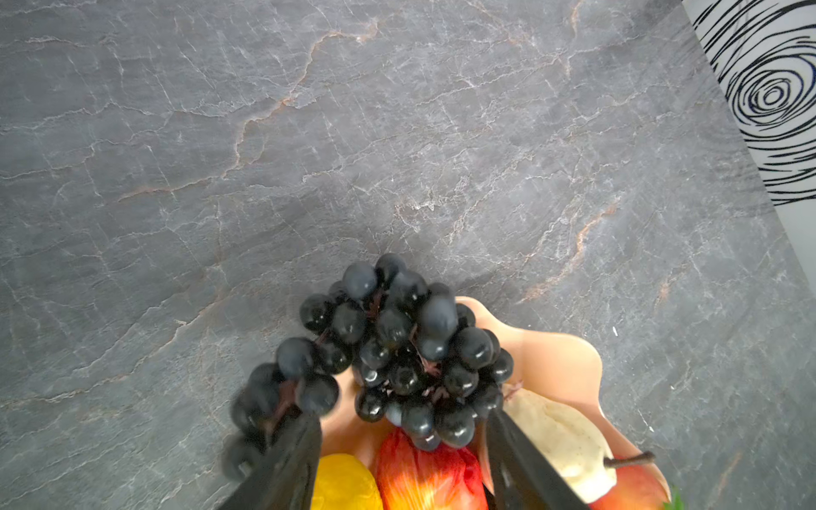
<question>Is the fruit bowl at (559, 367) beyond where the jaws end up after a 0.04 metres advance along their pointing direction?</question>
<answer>Yes</answer>
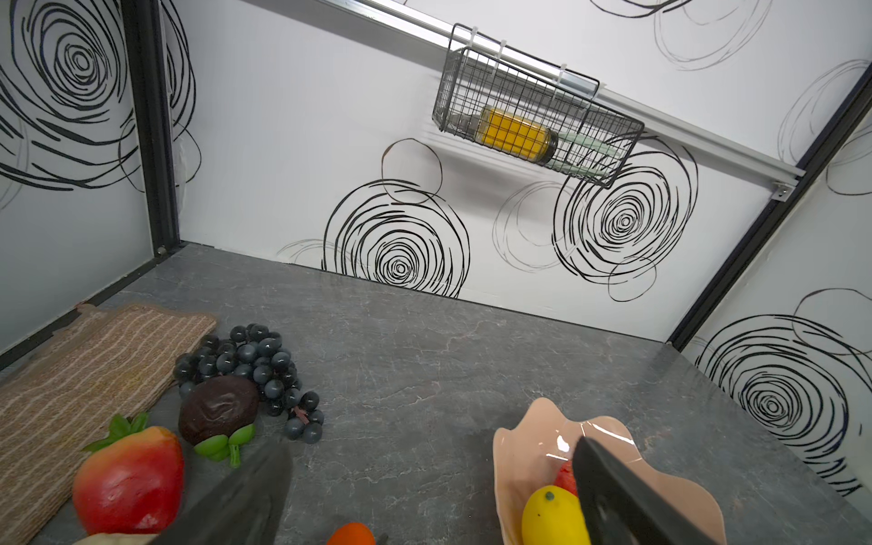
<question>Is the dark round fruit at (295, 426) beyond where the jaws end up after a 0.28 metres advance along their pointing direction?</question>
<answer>No</answer>
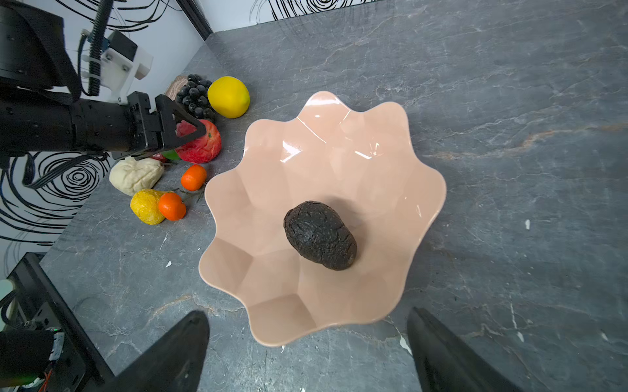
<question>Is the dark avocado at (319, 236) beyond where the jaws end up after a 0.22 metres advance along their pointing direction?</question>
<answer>No</answer>
